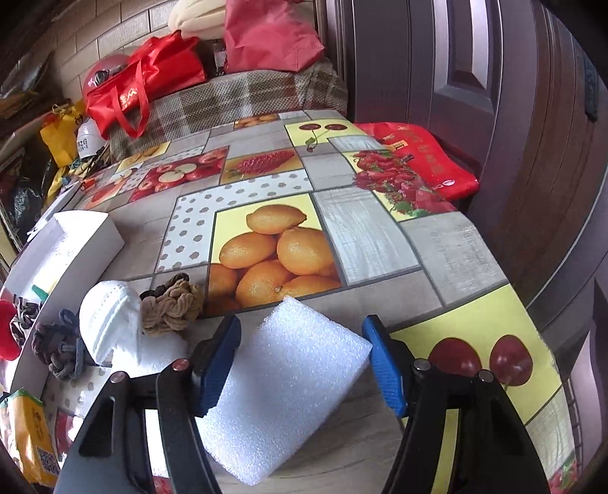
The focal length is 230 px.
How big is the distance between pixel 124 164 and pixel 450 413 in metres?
0.70

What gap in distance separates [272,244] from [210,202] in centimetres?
10.7

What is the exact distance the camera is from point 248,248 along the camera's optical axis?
0.19 meters

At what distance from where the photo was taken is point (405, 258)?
16.1 centimetres

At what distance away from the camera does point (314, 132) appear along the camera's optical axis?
35.5 cm

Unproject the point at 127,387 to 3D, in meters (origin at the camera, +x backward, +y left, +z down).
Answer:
(-0.056, 0.061, 0.046)

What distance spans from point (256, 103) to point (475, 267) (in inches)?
23.88

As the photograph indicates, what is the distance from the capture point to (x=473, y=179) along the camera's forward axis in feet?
1.26

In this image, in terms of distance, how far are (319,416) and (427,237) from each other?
0.15m

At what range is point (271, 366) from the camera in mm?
93

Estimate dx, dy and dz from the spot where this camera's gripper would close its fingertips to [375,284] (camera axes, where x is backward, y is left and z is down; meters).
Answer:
(-0.022, -0.048, -0.019)

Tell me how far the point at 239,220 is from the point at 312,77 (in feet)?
1.63

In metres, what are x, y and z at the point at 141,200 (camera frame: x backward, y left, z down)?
(-0.272, 0.228, -0.081)

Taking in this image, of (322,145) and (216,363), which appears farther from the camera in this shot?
(322,145)

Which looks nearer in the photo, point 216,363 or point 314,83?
point 216,363

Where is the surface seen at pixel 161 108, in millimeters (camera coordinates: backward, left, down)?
(-475, 397, -422)

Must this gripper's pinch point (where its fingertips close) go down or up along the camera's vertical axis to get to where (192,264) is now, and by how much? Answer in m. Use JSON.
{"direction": "up", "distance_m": 0.031}

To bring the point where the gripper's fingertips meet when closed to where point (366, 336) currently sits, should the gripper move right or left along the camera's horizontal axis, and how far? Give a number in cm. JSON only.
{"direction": "right", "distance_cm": 3.1}

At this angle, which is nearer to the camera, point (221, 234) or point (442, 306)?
point (442, 306)

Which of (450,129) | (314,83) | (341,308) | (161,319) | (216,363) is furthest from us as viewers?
(314,83)

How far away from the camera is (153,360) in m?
0.10

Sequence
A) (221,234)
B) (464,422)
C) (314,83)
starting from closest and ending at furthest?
1. (464,422)
2. (221,234)
3. (314,83)

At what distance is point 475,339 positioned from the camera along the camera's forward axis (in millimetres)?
111

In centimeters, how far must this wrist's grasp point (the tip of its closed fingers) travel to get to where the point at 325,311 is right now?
2.0

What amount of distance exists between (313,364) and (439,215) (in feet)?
0.57

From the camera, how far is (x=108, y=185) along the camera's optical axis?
36.0 cm

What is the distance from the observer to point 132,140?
51.4 centimetres
